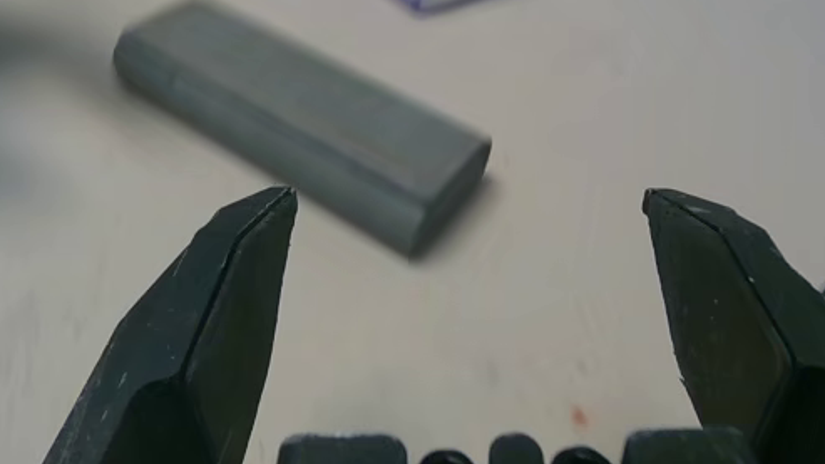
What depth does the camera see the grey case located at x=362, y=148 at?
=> 23.8 centimetres or so.
